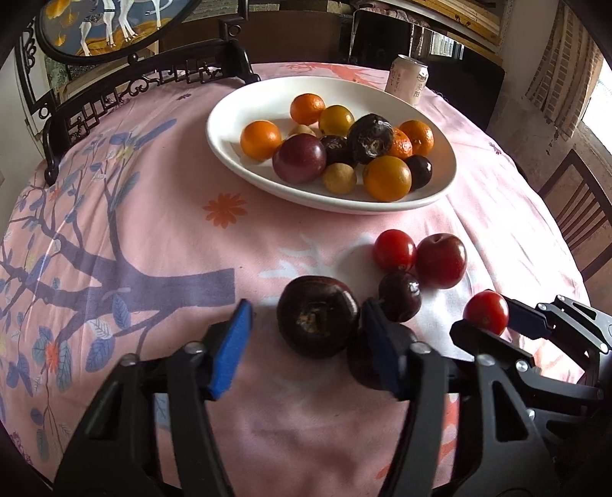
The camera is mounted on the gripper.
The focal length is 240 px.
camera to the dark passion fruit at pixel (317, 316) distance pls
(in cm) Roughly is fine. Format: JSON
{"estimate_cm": 11}
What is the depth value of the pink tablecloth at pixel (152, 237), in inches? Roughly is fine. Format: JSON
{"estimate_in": 6}
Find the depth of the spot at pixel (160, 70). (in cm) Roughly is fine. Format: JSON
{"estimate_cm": 25}
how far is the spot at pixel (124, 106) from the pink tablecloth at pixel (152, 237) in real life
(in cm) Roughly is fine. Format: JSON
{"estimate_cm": 37}
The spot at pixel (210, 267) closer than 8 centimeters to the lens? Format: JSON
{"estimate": false}
